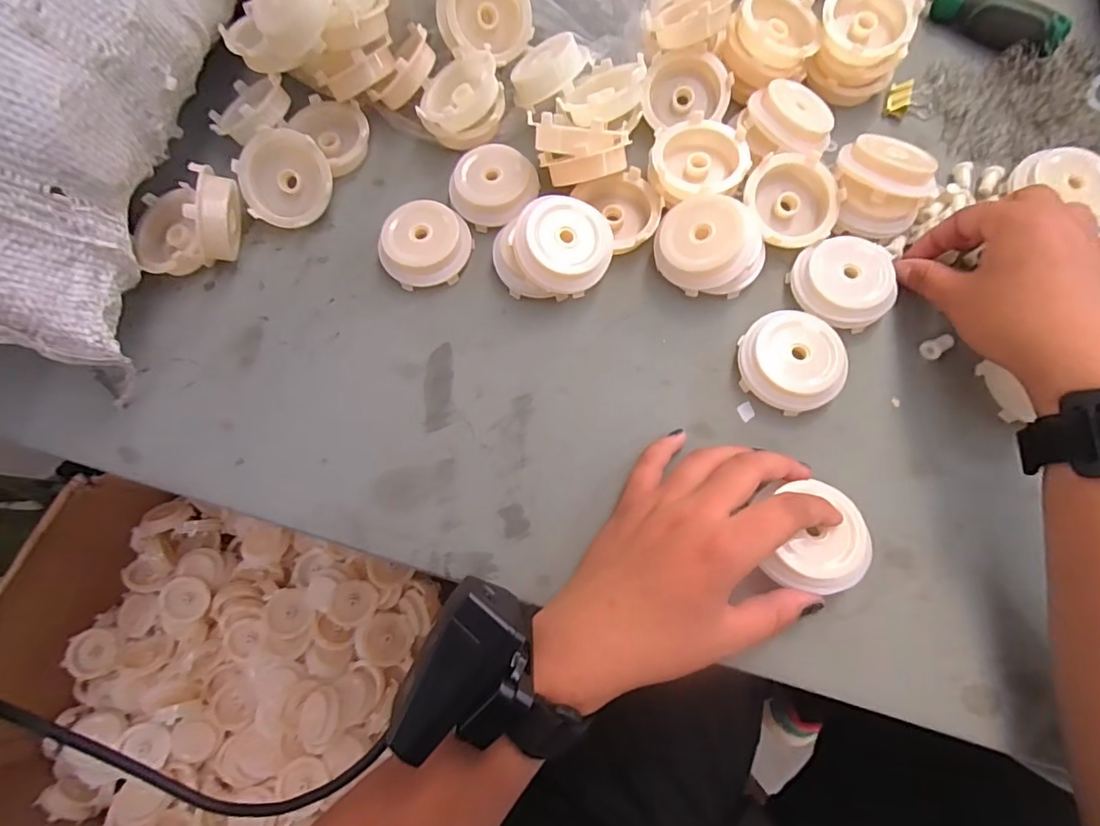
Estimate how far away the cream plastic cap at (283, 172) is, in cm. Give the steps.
Opposite edges: (283, 127), (283, 228)
Real span ~ 6.5 cm
Span in the image = 228 - 127 = 101 px
Focal length ~ 520 px
Distance = focal length * real span / span in the image = 520 * 6.5 / 101 = 33.5 cm
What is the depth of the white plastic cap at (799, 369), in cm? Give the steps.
Opposite edges: (736, 363), (848, 363)
Real span ~ 6.4 cm
Span in the image = 848 - 736 = 112 px
Distance = focal length * real span / span in the image = 520 * 6.4 / 112 = 29.7 cm
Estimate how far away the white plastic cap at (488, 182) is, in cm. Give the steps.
Opposite edges: (459, 214), (523, 155)
Real span ~ 5.7 cm
Span in the image = sqrt((523 - 459)**2 + (214 - 155)**2) = 87 px
Distance = focal length * real span / span in the image = 520 * 5.7 / 87 = 34.1 cm
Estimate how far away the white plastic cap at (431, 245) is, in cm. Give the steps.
Opposite edges: (377, 244), (473, 244)
Real span ~ 6.1 cm
Span in the image = 473 - 377 = 96 px
Distance = focal length * real span / span in the image = 520 * 6.1 / 96 = 33.0 cm
